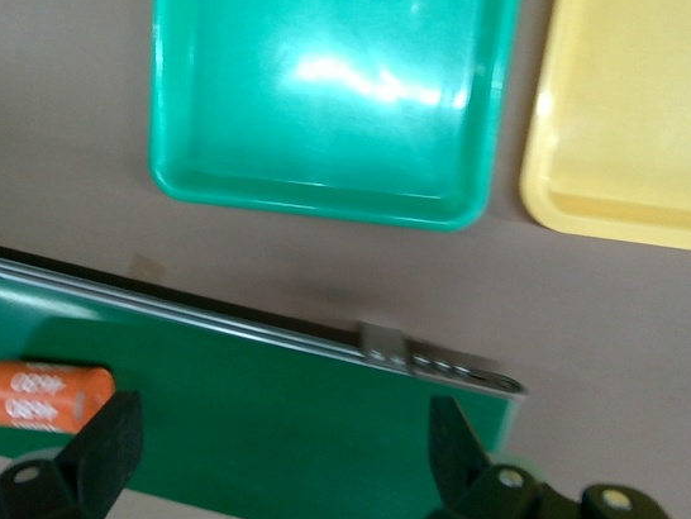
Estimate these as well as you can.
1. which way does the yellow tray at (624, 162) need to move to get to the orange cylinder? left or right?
left
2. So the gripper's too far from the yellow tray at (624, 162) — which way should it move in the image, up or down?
up
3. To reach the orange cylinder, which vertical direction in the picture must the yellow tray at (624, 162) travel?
down
